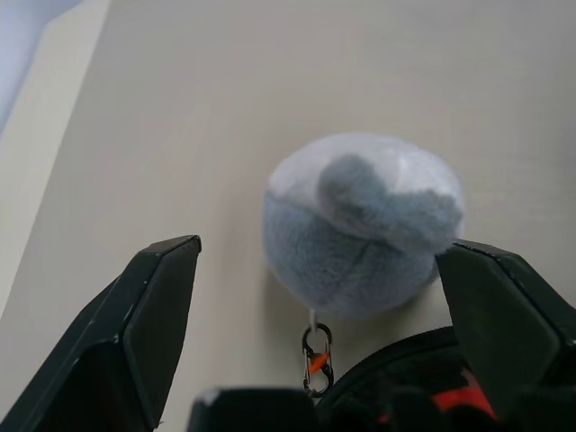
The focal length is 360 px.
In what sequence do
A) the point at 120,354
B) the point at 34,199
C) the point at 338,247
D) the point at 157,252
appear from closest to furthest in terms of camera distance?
the point at 120,354 → the point at 157,252 → the point at 338,247 → the point at 34,199

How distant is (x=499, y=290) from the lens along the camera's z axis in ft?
0.240

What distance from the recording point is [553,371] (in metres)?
0.061

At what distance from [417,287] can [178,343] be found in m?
0.070

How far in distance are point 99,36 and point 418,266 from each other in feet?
1.708

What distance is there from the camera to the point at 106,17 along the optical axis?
0.467 metres

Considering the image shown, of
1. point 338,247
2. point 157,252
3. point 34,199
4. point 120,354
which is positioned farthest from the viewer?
point 34,199

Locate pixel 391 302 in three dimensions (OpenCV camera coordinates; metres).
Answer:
(0.033, 0.027, 0.111)

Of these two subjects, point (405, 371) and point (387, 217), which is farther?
point (405, 371)

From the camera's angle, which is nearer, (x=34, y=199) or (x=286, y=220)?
(x=286, y=220)

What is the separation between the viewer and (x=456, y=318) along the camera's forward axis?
8.8 centimetres

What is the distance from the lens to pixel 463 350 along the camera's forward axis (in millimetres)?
85

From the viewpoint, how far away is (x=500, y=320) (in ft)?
0.238

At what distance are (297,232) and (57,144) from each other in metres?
0.407

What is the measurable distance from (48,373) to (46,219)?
1.198 feet

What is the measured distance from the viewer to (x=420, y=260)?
9.7cm

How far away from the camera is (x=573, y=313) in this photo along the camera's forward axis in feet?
0.210

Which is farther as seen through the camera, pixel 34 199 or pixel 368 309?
pixel 34 199

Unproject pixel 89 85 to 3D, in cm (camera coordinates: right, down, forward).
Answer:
(-23.6, -15.8, 41.8)

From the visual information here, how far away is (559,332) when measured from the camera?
0.199 feet

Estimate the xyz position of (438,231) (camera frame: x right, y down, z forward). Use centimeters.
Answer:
(3.6, 0.3, 8.5)

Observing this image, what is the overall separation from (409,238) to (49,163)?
0.436 meters
